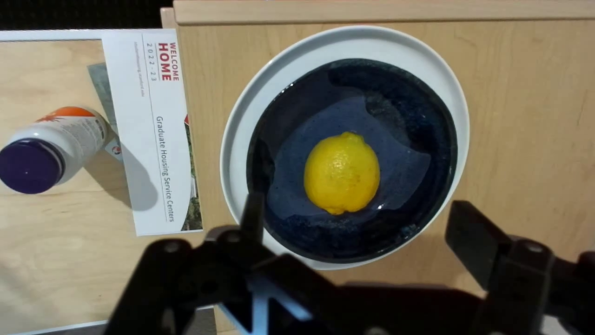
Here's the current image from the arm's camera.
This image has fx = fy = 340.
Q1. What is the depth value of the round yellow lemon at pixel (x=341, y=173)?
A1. I'd say 29.4cm.

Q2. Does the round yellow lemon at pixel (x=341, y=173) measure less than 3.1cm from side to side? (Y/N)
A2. N

